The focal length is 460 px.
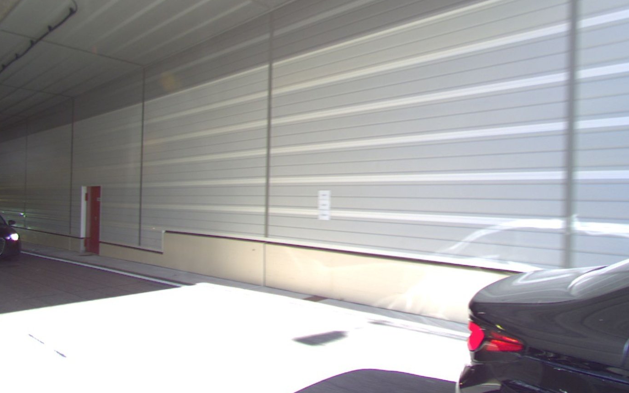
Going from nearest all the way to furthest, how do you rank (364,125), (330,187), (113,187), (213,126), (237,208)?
(364,125), (330,187), (237,208), (213,126), (113,187)

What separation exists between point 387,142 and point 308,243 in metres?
2.11

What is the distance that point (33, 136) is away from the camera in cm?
1821

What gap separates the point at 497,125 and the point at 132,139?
9746 mm

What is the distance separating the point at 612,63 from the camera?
4229 millimetres

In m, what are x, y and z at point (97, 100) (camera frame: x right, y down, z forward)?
(-6.29, -2.74, 13.79)

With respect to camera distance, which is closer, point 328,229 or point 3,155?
point 328,229

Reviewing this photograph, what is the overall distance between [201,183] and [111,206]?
4.59 metres

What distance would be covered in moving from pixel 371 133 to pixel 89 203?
11.1m

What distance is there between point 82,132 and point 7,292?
7.37 metres

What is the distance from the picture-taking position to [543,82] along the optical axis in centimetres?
474

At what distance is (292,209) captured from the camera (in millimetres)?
7569

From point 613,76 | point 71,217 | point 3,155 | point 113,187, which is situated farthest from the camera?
point 3,155

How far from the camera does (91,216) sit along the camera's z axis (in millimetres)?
14231

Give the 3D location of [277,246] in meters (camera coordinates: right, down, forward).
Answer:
(-0.62, 0.84, 7.84)

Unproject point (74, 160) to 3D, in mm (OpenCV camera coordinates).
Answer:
(-7535, -1086, 14978)

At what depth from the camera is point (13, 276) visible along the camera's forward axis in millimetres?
10190

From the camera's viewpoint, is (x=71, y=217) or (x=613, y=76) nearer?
(x=613, y=76)

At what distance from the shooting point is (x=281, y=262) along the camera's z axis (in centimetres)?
771

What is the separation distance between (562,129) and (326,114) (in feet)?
11.5

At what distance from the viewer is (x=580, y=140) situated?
14.6ft

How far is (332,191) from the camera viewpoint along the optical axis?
6.93 m

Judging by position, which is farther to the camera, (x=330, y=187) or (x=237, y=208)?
(x=237, y=208)
